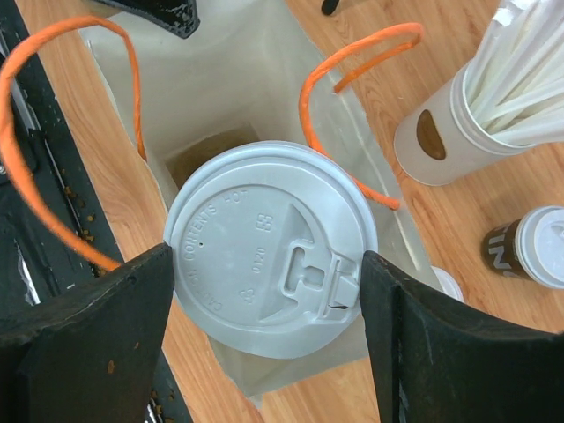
Q1. How far away from the viewer does the surface at (542, 23) sit? Roughly is fine.
A1. around 302mm

Q2. How far away from the viewer does the surface at (172, 24) sit? Roughly is fine.
A2. around 192mm

Q3. How far away from the viewer does the surface at (208, 37) sit? Roughly is fine.
A3. around 240mm

